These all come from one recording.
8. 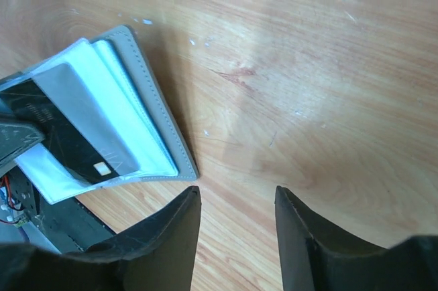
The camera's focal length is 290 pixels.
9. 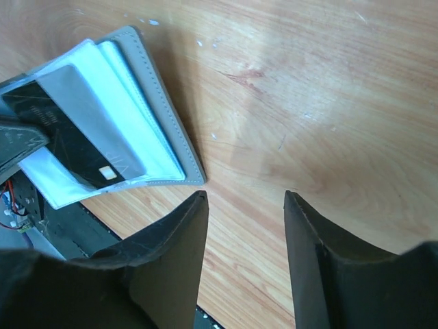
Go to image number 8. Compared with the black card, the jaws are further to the right in the image.
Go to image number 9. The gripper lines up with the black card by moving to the left.
